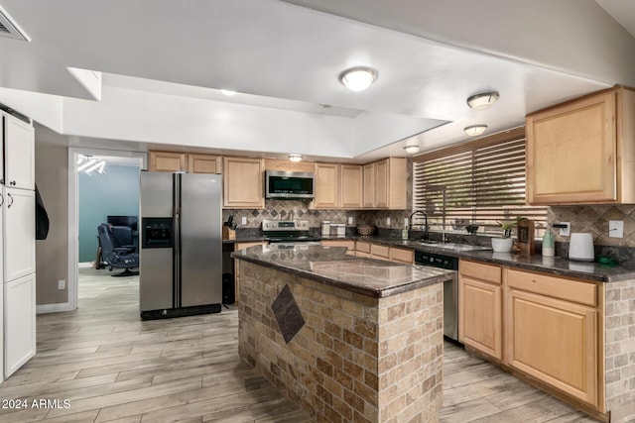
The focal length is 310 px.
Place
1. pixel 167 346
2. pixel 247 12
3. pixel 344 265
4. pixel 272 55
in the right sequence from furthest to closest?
pixel 167 346, pixel 344 265, pixel 272 55, pixel 247 12

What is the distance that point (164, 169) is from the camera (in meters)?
4.18

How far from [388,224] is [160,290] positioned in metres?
3.49

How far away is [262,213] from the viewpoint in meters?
5.00

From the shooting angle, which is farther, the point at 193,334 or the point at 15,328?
the point at 193,334

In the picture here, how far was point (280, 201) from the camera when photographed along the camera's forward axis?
5090 mm

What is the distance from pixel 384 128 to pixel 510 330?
260 centimetres

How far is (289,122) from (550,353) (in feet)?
12.4

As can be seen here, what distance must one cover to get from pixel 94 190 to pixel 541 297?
29.3 ft

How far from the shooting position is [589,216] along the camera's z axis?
2.54 metres

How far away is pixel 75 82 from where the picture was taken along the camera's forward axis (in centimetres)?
207

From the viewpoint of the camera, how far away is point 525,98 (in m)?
2.29

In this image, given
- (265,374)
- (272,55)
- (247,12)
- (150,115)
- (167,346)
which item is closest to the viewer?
(247,12)

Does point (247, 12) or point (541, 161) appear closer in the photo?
point (247, 12)

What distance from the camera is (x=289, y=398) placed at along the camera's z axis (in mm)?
2139

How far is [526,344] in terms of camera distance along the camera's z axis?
2359 mm

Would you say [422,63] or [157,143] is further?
[157,143]

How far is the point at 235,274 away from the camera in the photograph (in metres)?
4.42

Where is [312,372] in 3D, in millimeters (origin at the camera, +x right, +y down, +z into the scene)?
(-34, 997, 1929)

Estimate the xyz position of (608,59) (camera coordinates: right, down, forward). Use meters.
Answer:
(1.91, -1.00, 2.05)

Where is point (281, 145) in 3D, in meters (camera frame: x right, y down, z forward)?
(-0.51, -0.93, 4.40)

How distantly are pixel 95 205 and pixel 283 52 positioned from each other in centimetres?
794

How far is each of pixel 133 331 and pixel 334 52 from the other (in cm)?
350
